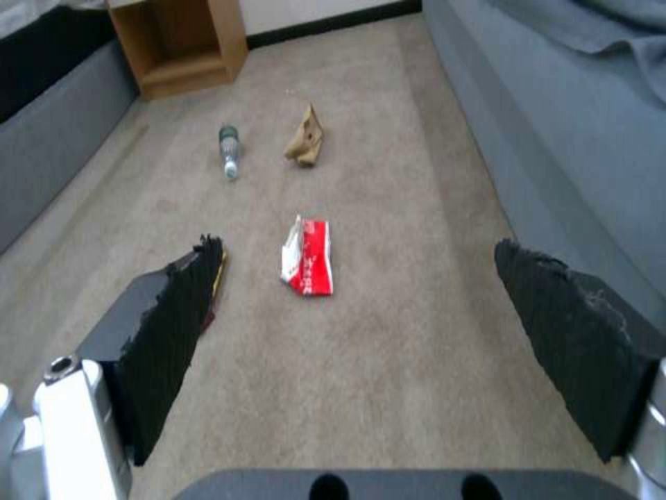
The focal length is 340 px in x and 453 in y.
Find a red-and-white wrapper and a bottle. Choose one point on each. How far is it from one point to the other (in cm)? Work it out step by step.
Red-and-white wrapper: at (306, 256), depth ≈ 66.9 cm
Bottle: at (229, 150), depth ≈ 95.1 cm
Offset in the image plane ≈ 32.8 cm
Depth offset = 95.1 - 66.9 = 28.2 cm
Total distance = √(offset in the image plane² + depth offset²) = √(32.8² + 28.2²) = 43.3 cm
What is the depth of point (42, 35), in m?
1.094
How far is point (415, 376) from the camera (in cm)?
50.5
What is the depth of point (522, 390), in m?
0.466
